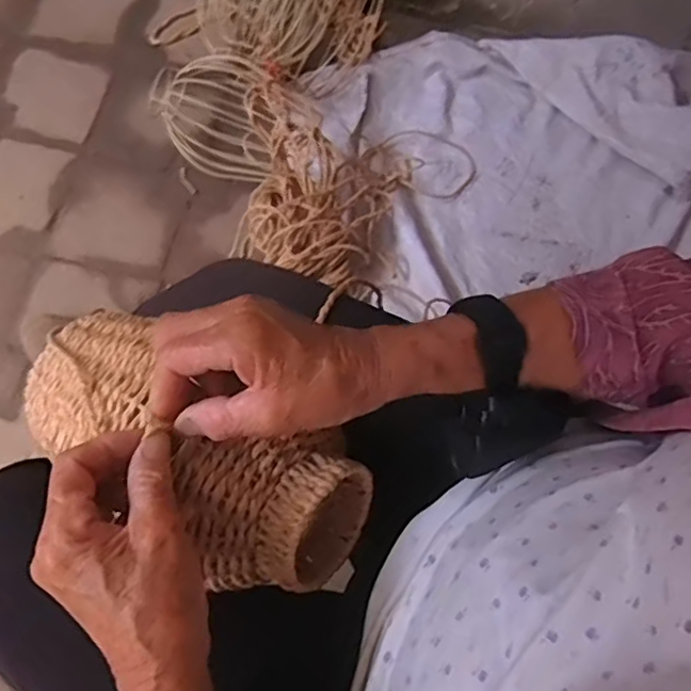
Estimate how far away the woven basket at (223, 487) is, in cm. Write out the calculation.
Edges: (32, 362), (350, 553)
Actual span ≈ 24.7 cm
Span in pixels = √((350 - 32)² + (553 - 362)²) = 371 px
Focal length ≈ 630 px
Distance = focal length × actual span / span in pixels = 630 × 24.7 / 371 = 41.9 cm
